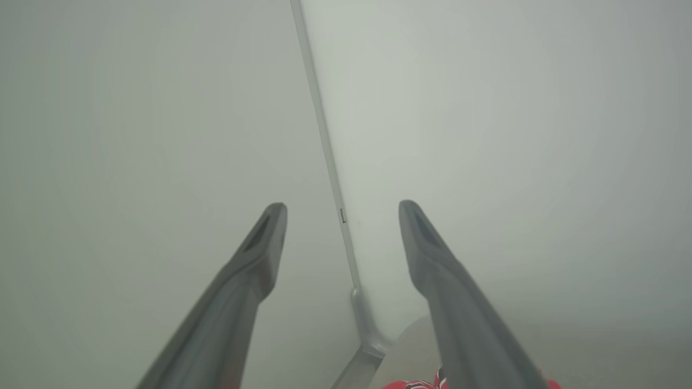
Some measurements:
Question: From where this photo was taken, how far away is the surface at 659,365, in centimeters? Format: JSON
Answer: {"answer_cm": 29.4}

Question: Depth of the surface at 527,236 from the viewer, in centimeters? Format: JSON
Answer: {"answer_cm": 53.7}

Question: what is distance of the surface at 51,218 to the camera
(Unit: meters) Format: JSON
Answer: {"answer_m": 0.315}

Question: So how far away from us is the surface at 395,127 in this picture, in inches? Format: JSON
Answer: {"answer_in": 24.5}

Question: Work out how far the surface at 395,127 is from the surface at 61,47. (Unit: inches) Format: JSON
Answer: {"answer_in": 21.2}

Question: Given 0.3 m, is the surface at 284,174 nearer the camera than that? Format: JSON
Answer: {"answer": false}

